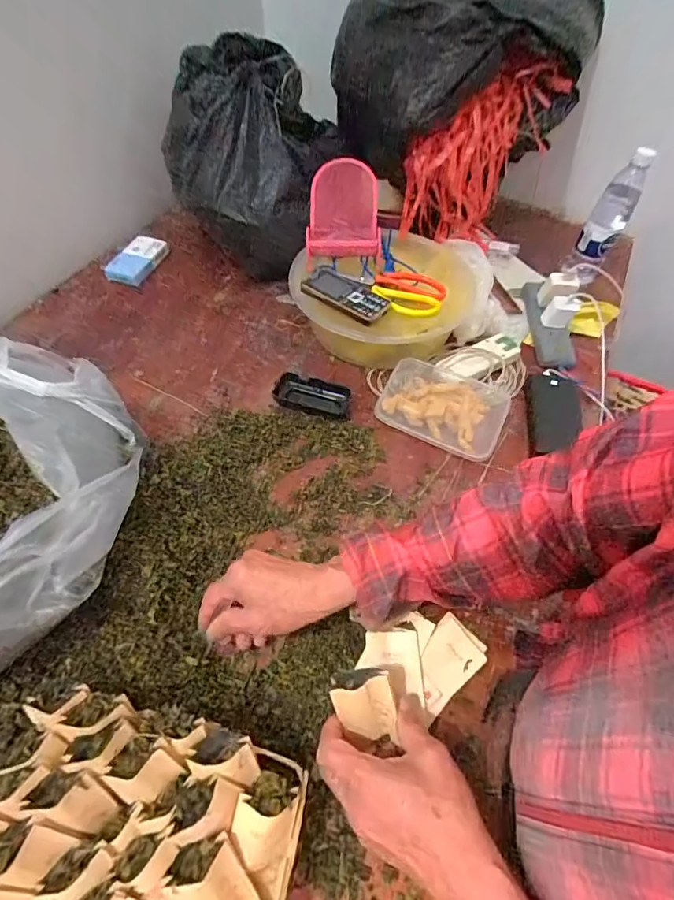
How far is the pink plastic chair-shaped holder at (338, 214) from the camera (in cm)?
72.8
